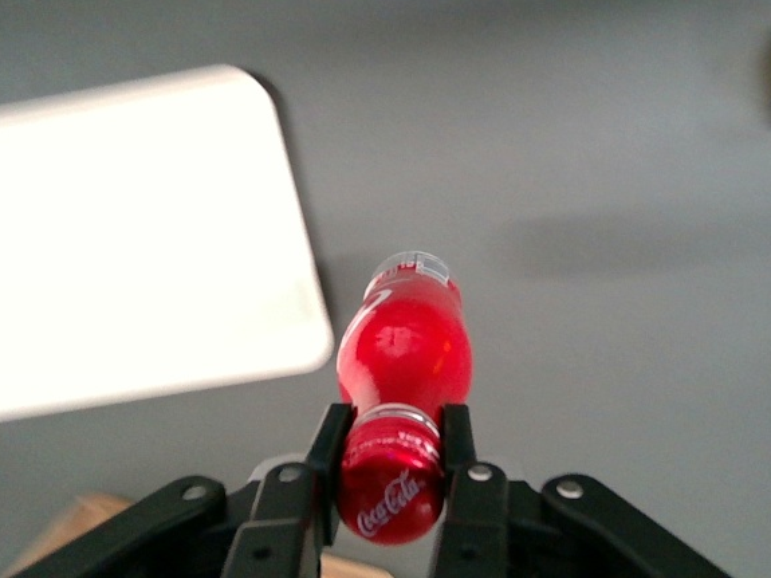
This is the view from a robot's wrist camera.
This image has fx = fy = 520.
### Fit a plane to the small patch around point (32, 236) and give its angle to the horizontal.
approx. 1 degree

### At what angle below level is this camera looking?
approx. 70 degrees

